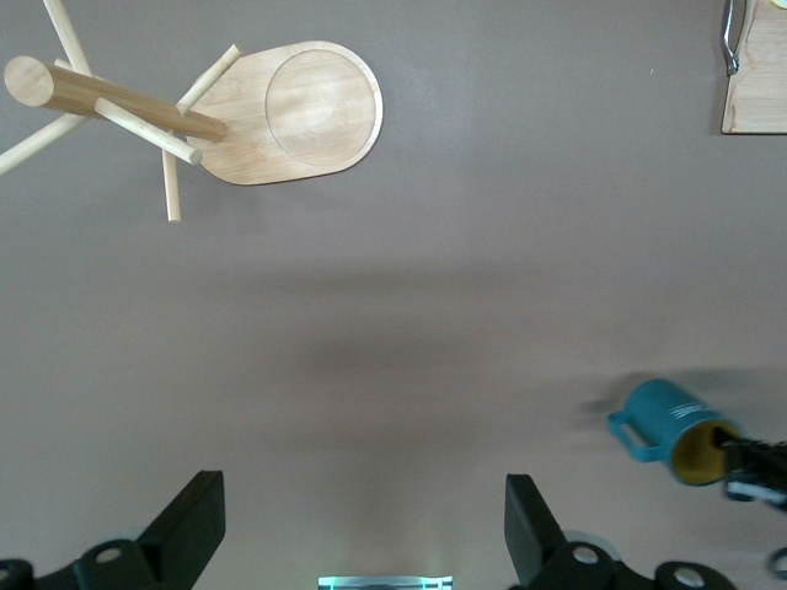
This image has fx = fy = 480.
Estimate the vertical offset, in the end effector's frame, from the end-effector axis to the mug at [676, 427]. Down by 3.7 inches
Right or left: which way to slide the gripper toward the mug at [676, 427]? Right
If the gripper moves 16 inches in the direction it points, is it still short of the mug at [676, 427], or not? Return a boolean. False
